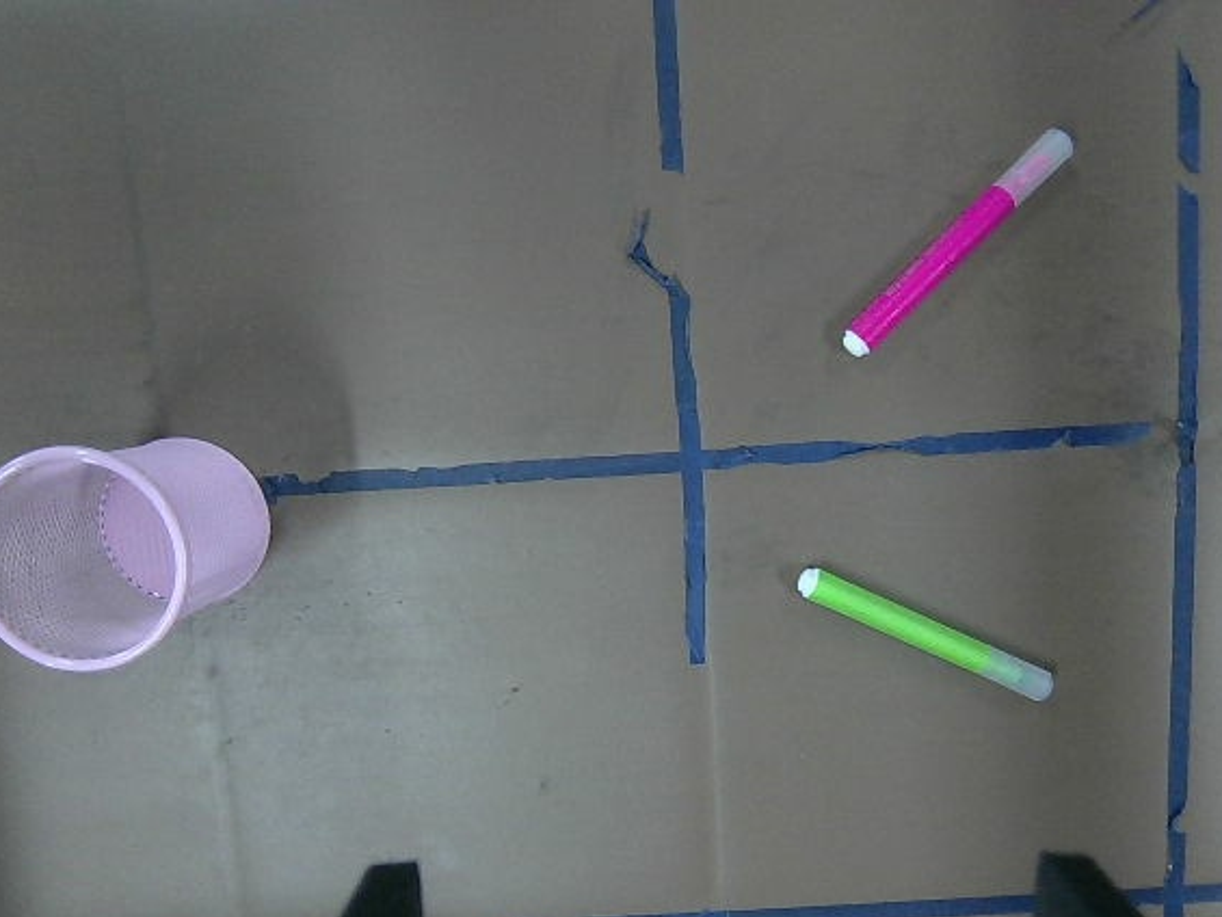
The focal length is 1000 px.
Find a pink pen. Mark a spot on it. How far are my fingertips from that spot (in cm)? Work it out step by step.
Where the fingertips would meet: pixel (724, 888), depth ≈ 16.0 cm
Pink pen: pixel (959, 241), depth ≈ 45.4 cm
Ahead = object depth − fingertip depth = 45.4 − 16.0 = 29.4 cm
Right of the fingertips ≈ 12.6 cm
Down from the fingertips ≈ -18.3 cm
Straight-line distance = √(ahead² + right² + down²) = √(29.4² + 12.6² + (-18.3)²) = 36.9 cm
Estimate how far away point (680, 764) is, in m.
0.501
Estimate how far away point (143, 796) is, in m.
0.504
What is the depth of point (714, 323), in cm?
46.9
